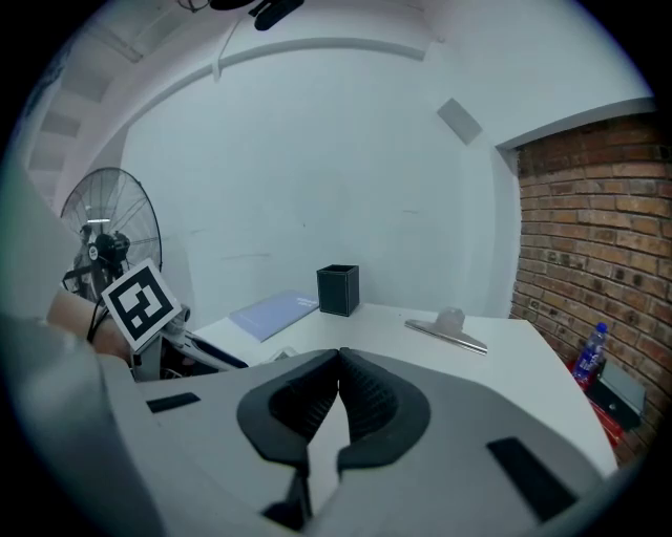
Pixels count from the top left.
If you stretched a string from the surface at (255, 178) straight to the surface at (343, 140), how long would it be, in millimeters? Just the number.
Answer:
458
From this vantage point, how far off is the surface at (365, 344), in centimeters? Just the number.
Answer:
31
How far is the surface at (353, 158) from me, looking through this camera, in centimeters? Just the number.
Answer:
65
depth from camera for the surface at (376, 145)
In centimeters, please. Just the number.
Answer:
64
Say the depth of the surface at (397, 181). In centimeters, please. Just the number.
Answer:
68
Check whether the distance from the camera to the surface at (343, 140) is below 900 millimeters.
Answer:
yep
